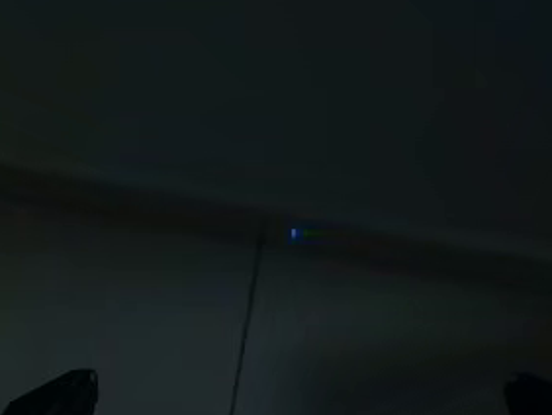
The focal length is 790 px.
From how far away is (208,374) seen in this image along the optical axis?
2.093ft

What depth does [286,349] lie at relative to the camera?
65.0 centimetres

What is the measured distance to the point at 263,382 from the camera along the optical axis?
0.640 metres

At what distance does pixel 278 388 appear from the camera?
640 millimetres
